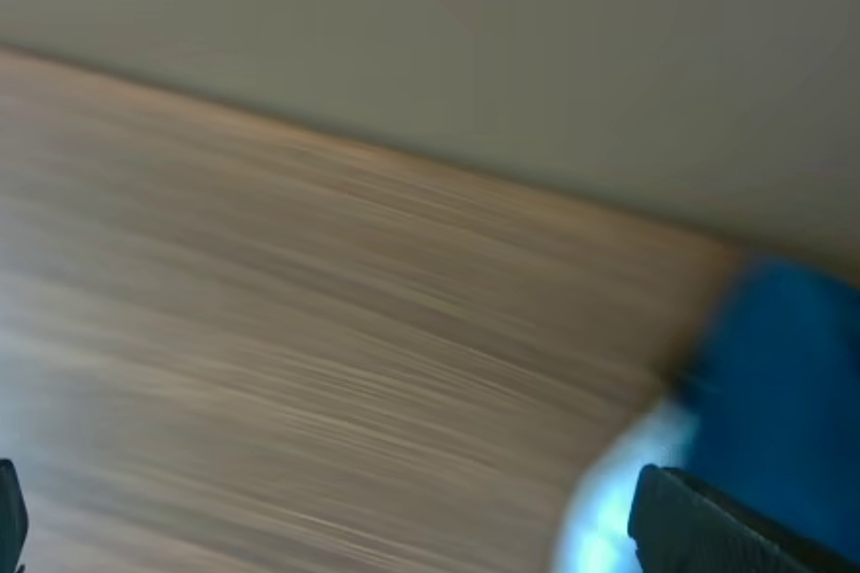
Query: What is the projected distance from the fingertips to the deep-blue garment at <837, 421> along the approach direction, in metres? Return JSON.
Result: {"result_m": 0.16}
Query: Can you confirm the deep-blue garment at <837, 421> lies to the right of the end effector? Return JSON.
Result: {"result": true}
